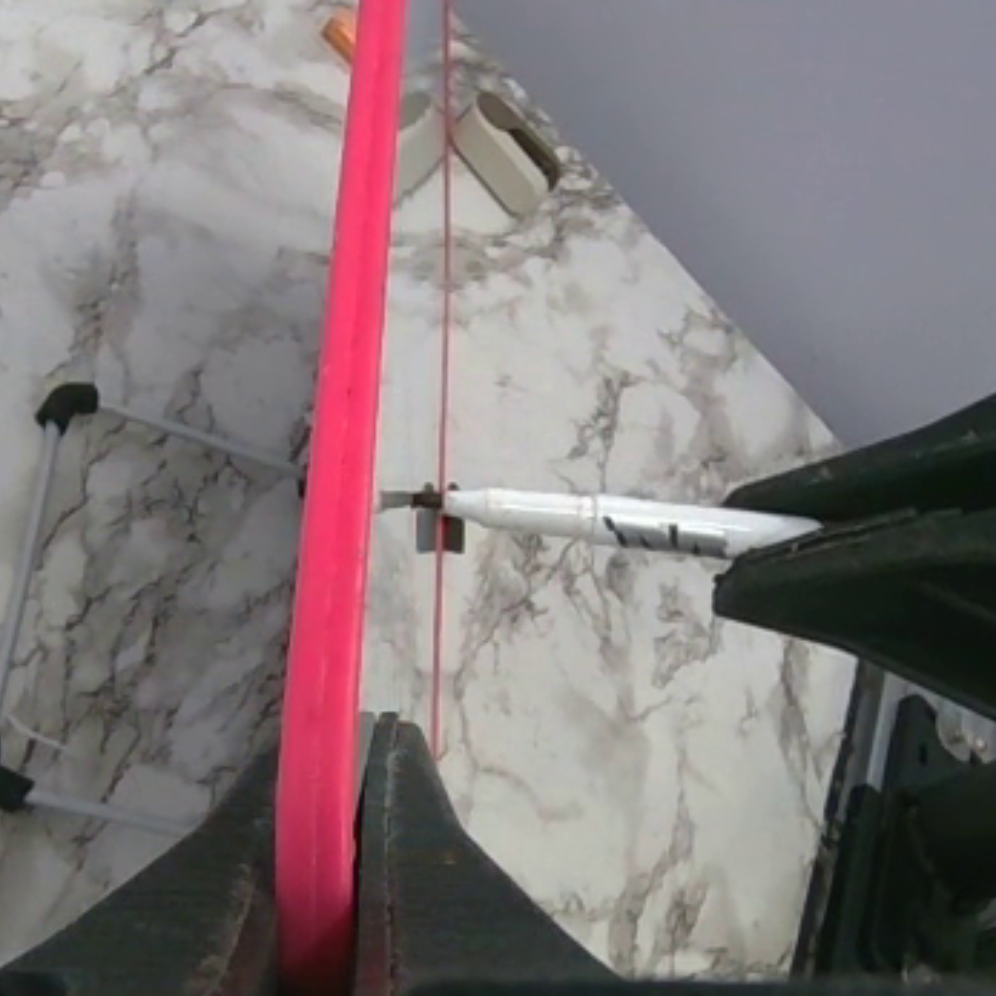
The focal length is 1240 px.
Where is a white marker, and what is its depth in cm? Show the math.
Pixel: (635, 523)
Edge pixels: (442, 503), (785, 540)
Size in pixels = √((785 − 442)² + (540 − 503)²) = 345 px
Real size ≈ 6.7 cm
Distance from the camera = focal length × real size / size in pixels = 1240 × 6.7 / 345 = 24.1 cm
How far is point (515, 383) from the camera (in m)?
0.613
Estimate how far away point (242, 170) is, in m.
0.558
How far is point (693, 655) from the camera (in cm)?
60.0
